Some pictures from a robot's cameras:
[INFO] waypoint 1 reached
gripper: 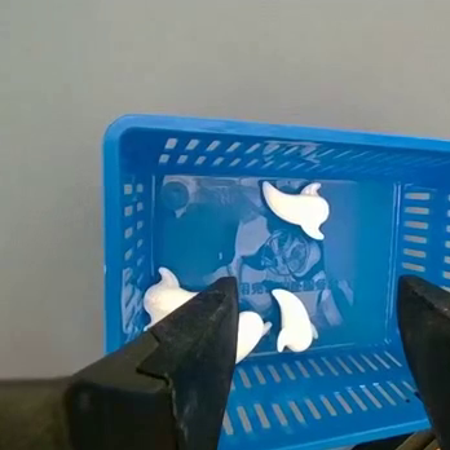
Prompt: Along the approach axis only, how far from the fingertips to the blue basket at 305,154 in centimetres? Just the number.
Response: 6.2

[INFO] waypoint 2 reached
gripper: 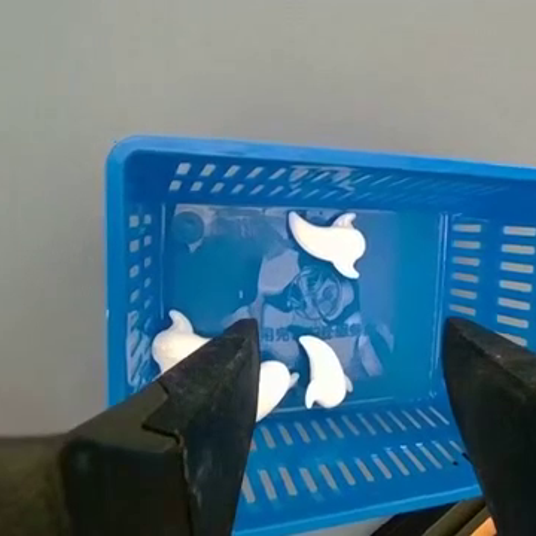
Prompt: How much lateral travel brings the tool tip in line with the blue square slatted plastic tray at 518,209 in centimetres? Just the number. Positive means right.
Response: +7.1

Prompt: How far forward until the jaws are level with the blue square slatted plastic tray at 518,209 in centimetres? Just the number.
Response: 8.3

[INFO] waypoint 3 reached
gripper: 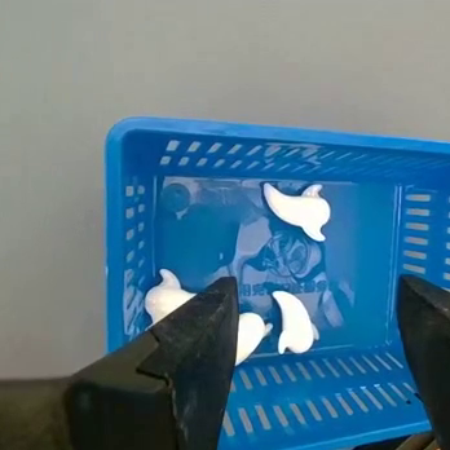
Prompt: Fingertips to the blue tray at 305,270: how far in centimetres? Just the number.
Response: 9.5

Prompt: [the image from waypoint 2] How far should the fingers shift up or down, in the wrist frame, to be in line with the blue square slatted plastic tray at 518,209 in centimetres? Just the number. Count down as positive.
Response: -1.1

